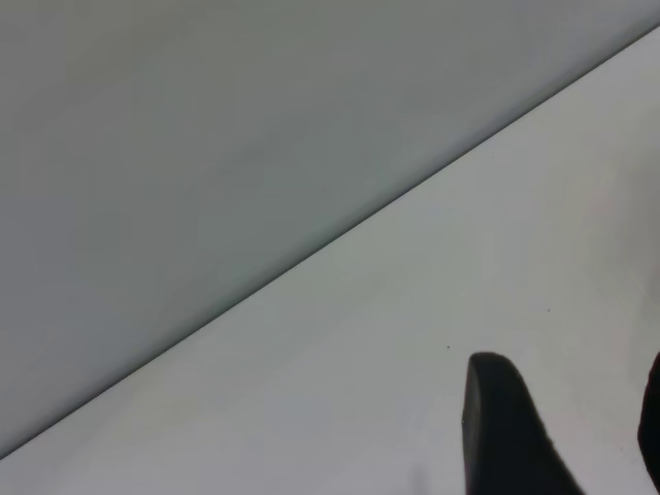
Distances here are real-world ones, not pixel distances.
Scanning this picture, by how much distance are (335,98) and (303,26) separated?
0.212ft

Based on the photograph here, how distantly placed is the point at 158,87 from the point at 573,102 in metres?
0.345

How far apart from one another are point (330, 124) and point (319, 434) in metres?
0.219

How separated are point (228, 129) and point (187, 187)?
4.9 cm

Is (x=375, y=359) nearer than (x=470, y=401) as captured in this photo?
No

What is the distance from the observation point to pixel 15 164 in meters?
0.343

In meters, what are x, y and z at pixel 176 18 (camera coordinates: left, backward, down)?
(0.082, -0.328, -0.122)

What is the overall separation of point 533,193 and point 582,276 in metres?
0.079

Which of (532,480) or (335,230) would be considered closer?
(532,480)

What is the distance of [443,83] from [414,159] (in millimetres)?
71

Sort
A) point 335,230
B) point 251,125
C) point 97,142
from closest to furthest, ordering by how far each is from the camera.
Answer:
point 97,142 < point 251,125 < point 335,230

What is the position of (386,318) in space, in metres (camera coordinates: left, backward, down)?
(-0.037, -0.476, 0.048)

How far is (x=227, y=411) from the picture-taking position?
0.473 metres

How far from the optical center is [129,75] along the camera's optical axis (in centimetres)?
33.8

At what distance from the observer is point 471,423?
0.113 meters

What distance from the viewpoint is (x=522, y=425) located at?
97 mm

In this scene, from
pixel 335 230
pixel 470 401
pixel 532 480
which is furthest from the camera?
pixel 335 230

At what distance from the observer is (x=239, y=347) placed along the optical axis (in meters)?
0.497

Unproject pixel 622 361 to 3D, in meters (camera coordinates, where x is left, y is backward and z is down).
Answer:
(-0.189, -0.422, 0.071)

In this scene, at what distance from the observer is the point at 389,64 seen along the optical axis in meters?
0.430

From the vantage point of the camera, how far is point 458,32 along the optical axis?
443 mm

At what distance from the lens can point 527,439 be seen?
3.66 inches

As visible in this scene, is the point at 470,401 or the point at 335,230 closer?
the point at 470,401
